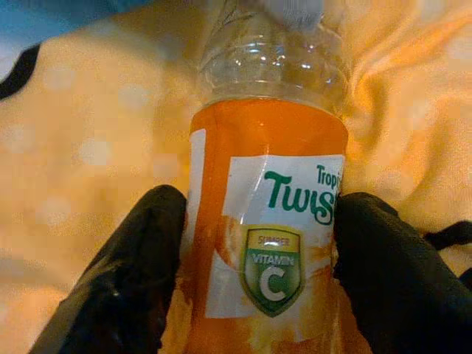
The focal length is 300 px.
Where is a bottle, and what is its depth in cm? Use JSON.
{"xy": [269, 136], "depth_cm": 7.8}
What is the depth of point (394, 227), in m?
0.07
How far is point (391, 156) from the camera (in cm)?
10.1
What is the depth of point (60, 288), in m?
0.10
